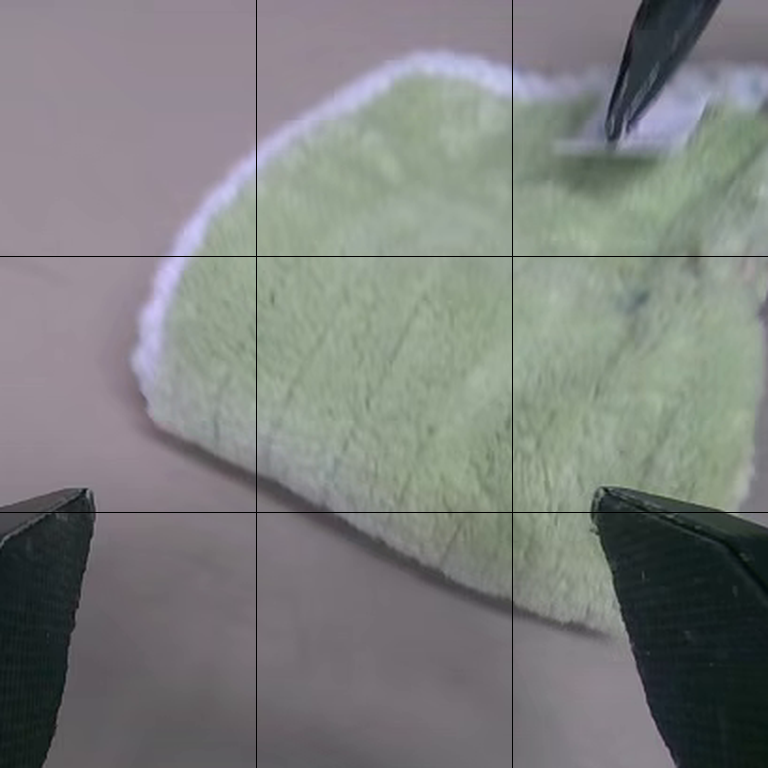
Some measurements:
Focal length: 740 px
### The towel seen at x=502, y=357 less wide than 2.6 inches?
No

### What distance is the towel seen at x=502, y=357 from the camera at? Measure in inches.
~5.7 inches

